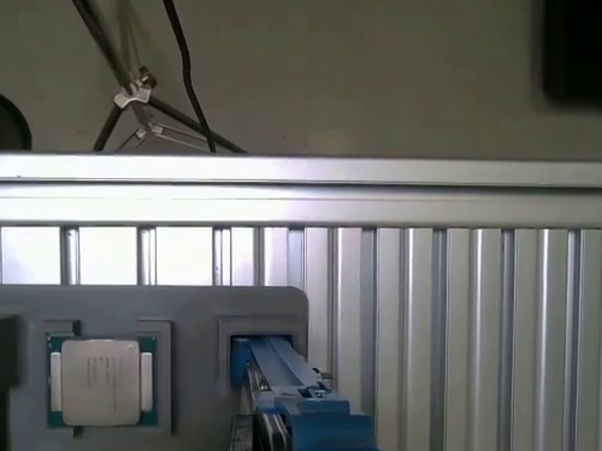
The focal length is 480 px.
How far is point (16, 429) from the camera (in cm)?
23.6
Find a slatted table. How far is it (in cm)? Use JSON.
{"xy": [466, 306], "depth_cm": 26.9}
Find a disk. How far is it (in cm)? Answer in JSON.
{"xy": [313, 438], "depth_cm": 11.2}
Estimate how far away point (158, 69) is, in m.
1.042
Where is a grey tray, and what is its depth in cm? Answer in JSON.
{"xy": [190, 313], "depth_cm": 24.3}
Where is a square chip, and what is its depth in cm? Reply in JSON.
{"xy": [100, 379], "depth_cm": 22.8}
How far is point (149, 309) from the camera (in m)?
0.241
